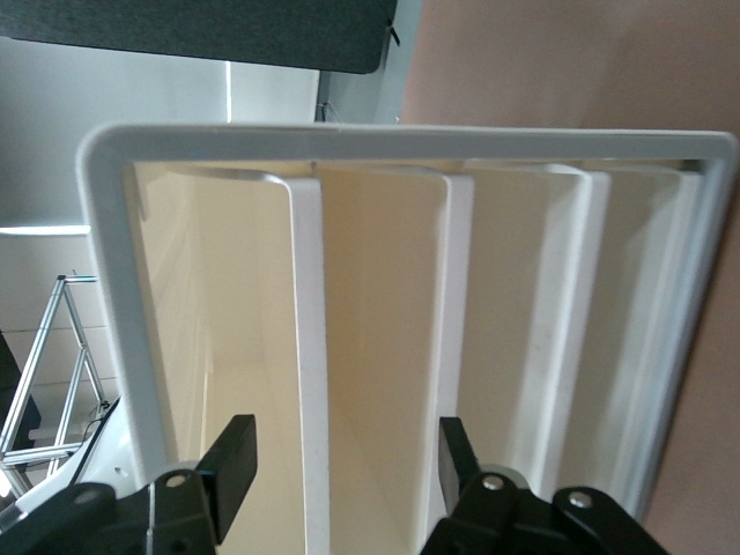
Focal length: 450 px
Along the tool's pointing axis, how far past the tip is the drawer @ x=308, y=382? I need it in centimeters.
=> 3.0
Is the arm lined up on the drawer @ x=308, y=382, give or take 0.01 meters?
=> no
